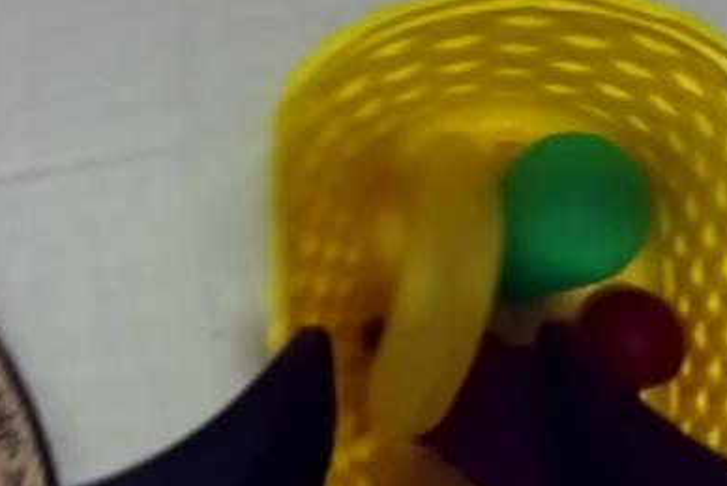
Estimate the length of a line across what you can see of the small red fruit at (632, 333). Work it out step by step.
True size ≈ 4.8 cm
Edges: (592, 295), (677, 375)
Size in pixels = √((677 − 592)² + (375 − 295)²) = 117 px
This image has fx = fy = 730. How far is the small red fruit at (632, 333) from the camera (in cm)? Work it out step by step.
Distance from the camera = focal length × true size ÷ size in pixels = 730 × 4.8 ÷ 117 = 29.9 cm
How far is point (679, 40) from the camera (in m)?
0.241
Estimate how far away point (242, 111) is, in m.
0.334
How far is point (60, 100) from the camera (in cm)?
33.3
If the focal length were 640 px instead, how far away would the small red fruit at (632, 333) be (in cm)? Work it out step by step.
Distance from the camera = focal length × true size ÷ size in pixels = 640 × 4.8 ÷ 117 = 26.3 cm
